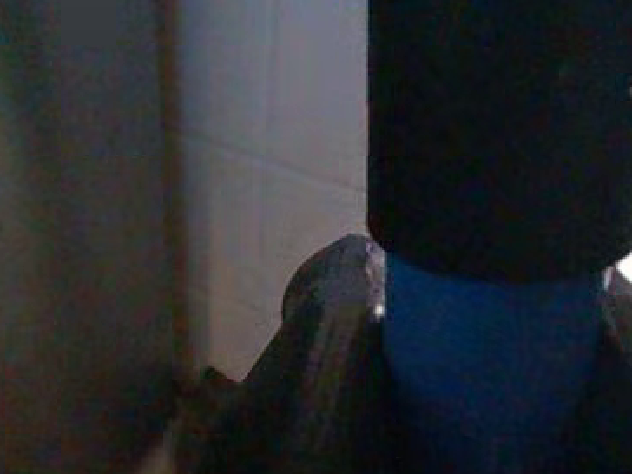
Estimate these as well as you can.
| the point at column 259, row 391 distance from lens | 6.4 cm |
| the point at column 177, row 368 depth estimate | 111.0 cm |
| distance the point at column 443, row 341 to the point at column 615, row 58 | 2.9 cm |
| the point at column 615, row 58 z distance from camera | 5.5 cm |
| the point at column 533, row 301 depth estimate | 6.0 cm |
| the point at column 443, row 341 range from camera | 6.3 cm |
